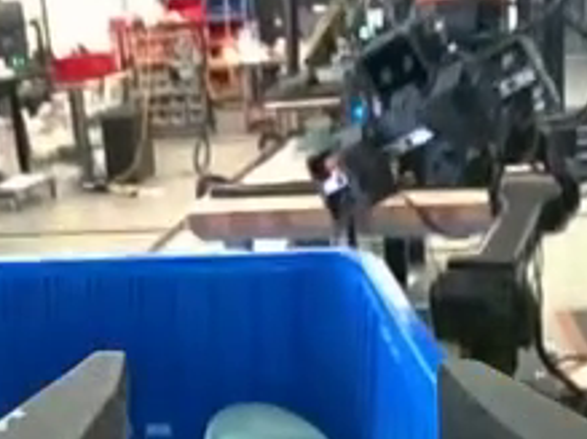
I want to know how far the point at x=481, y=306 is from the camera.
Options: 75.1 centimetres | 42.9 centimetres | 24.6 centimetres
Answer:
75.1 centimetres
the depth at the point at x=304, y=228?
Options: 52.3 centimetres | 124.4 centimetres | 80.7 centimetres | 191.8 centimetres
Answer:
191.8 centimetres
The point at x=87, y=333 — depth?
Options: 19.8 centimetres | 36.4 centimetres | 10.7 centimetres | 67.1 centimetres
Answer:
67.1 centimetres
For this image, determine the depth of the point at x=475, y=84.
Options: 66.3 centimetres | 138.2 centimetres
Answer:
66.3 centimetres
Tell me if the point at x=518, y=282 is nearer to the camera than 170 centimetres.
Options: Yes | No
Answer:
Yes
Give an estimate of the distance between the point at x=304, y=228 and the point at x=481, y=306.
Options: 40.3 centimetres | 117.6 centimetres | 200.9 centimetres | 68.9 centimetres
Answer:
117.6 centimetres
